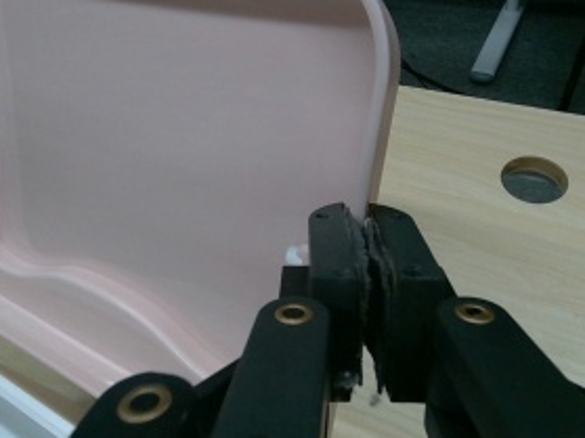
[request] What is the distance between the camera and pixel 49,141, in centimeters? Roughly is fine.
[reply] 20
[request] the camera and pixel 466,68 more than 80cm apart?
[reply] Yep.
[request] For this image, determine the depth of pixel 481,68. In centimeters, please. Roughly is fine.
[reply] 129
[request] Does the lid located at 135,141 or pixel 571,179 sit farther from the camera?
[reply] pixel 571,179
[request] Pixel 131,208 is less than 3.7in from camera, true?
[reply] Nope.
